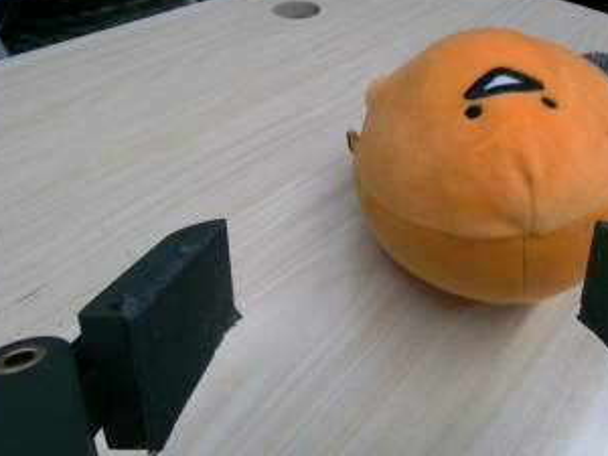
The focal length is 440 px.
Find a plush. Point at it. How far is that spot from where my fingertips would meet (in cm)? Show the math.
Where the fingertips would meet: pixel (406, 242), depth ≈ 11.4 cm
Plush: pixel (501, 161), depth ≈ 14.2 cm
Ahead = object depth - fingertip depth = 14.2 - 11.4 = 2.8 cm
Right of the fingertips ≈ 3.3 cm
Down from the fingertips ≈ -2.4 cm
Total distance = sqrt(ahead^2 + right^2 + down^2) = sqrt(2.8^2 + 3.3^2 + (-2.4)^2) = 4.9 cm
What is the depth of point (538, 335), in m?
0.205
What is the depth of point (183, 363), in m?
0.076
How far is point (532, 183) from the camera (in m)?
0.141
